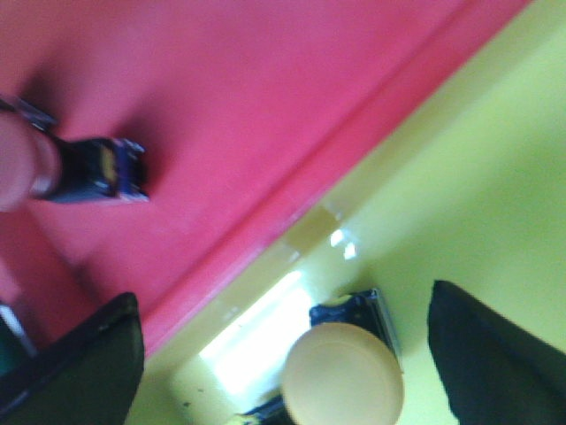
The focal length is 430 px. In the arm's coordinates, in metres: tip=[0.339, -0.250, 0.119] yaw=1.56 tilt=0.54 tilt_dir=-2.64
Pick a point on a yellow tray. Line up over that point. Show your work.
Yellow tray: at (460, 177)
Where the gripper would land: (347, 288)
Offset right in the image ≈ 0.052 m
Offset up in the image ≈ 0.050 m
Image right, in the arm's axes = (cos(yaw), sin(yaw)) = (cos(1.56), sin(1.56)) = (0.011, 1.000)
Image up, in the arm's axes = (-sin(yaw), cos(yaw)) = (-1.000, 0.011)
Move = offset right × image right + offset up × image up = 0.052 × (0.011, 1.000) + 0.050 × (-1.000, 0.011) = (-0.049, 0.053) m
Target = tip + move = (0.339, -0.250) + (-0.049, 0.053) = (0.290, -0.197) m
Distance to move = √((-0.049)² + 0.053²) = 0.072 m
Lined up before moving (within 0.02 m)? 0.072 ≥ 0.02, so no
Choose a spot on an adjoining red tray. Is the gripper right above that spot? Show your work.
Adjoining red tray: at (231, 98)
Where the gripper would land: (347, 288)
Offset right in the image ≈ -0.056 m
Offset up in the image ≈ 0.097 m
Image right, in the arm's axes = (cos(yaw), sin(yaw)) = (cos(1.56), sin(1.56)) = (0.011, 1.000)
Image up, in the arm's axes = (-sin(yaw), cos(yaw)) = (-1.000, 0.011)
Move = offset right × image right + offset up × image up = -0.056 × (0.011, 1.000) + 0.097 × (-1.000, 0.011) = (-0.098, -0.055) m
Target = tip + move = (0.339, -0.250) + (-0.098, -0.055) = (0.241, -0.305) m
Distance to move = √((-0.098)² + (-0.055)²) = 0.112 m
Lined up (within 0.02 m)? 0.112 ≥ 0.02, so no
